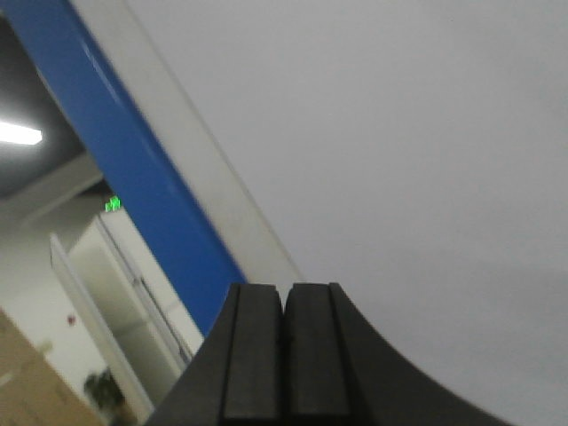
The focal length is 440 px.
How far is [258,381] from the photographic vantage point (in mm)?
74

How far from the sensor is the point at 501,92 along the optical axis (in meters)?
0.192

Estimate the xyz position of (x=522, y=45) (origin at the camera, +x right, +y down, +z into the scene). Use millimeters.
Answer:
(100, -63, 185)

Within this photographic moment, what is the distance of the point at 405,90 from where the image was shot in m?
0.217

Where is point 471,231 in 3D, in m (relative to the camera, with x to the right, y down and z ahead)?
(0.088, 0.016, 0.204)

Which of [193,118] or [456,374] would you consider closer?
[456,374]

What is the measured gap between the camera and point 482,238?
202mm

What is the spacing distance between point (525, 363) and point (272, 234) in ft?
0.474

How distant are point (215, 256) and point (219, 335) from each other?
20.5cm

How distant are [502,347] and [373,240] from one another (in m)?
0.076

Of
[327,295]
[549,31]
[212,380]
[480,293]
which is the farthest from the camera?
[480,293]

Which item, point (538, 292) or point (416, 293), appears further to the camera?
point (416, 293)

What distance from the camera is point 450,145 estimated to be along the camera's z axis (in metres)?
0.207

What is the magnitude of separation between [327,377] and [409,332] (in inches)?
6.37

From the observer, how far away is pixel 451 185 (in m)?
0.208

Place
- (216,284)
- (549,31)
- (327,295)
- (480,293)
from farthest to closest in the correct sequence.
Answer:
1. (216,284)
2. (480,293)
3. (549,31)
4. (327,295)

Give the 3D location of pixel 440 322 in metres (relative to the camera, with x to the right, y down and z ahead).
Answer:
(0.077, 0.061, 0.215)

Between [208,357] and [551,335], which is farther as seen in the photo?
[551,335]

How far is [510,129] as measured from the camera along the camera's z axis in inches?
7.56

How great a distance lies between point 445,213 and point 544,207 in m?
0.040

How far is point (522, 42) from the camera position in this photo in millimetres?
185

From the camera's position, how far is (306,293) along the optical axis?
101 millimetres
